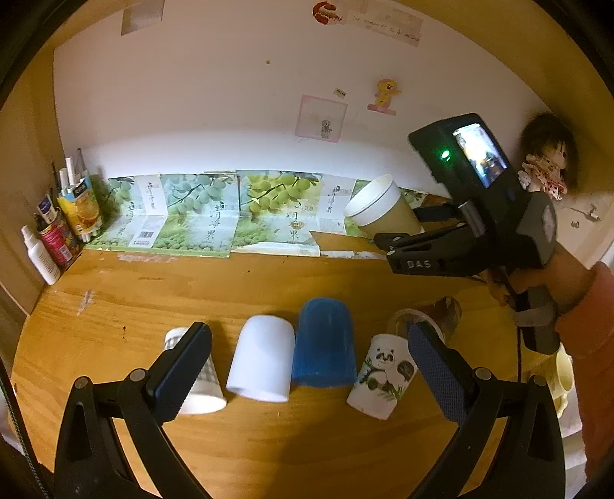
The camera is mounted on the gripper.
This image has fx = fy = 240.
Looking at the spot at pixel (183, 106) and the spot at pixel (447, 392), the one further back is the spot at pixel (183, 106).
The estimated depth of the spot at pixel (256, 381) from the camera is 7.9 in.
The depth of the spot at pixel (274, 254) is 15.5 in.
